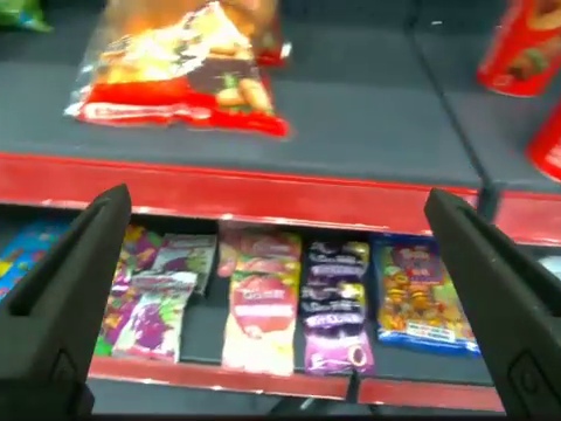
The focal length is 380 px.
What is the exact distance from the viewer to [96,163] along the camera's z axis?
0.933 feet

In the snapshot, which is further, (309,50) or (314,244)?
(314,244)

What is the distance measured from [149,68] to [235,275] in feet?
1.371

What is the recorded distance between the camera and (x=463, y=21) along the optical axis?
0.500 meters

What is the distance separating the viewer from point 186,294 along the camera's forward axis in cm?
62.8

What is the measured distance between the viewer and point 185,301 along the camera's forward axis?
2.037 feet

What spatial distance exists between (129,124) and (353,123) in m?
0.194

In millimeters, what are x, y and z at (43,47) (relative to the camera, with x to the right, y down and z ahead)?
(-259, -178, 400)

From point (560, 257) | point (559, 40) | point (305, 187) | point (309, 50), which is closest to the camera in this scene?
point (305, 187)

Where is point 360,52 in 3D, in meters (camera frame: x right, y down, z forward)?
(0.092, -0.183, 0.452)

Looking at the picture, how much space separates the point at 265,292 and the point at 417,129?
0.389 meters

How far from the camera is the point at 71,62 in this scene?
382 mm

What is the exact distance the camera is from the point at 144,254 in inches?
27.59

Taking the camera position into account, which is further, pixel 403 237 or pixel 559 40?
pixel 403 237

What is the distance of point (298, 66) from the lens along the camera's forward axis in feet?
1.361

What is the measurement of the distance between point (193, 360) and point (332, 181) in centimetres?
42.8

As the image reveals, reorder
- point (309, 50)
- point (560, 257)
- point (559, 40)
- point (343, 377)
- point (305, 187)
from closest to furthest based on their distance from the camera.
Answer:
point (305, 187) → point (559, 40) → point (309, 50) → point (343, 377) → point (560, 257)

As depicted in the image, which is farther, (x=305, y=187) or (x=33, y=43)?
(x=33, y=43)

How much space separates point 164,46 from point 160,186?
114 mm

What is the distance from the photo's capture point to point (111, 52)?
31.2 cm

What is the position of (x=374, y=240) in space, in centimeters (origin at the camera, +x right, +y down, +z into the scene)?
(17.9, 5.8, 74.4)

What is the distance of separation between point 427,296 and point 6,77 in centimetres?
67.0

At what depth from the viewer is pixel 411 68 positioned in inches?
17.02
